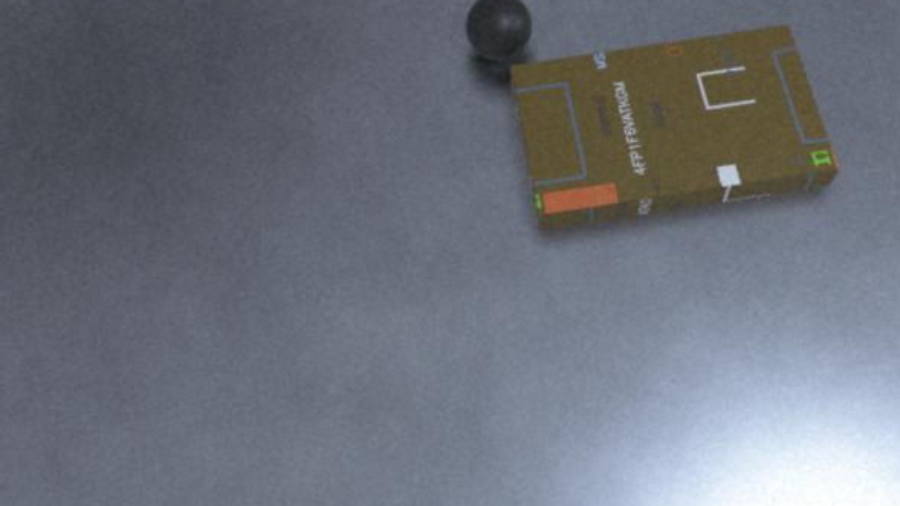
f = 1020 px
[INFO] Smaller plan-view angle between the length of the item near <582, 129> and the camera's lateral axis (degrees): 7 degrees
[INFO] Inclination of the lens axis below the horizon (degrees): 67 degrees
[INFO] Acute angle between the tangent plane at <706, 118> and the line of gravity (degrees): 90 degrees
